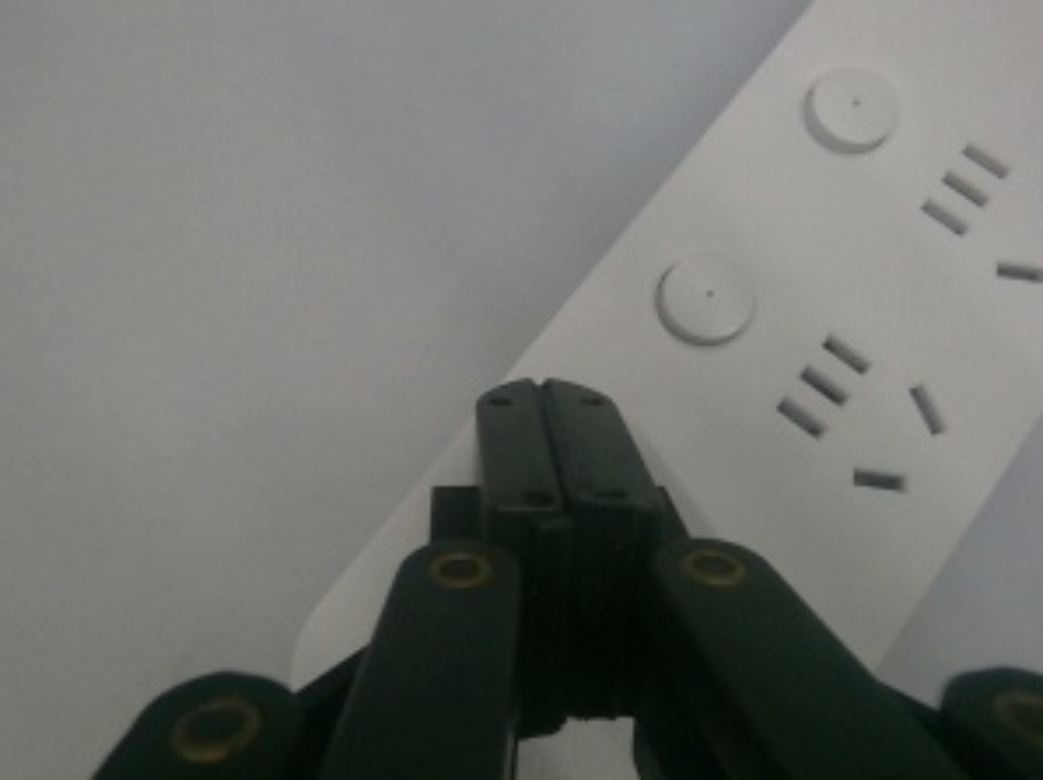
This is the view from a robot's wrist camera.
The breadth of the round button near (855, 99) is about 15 mm.
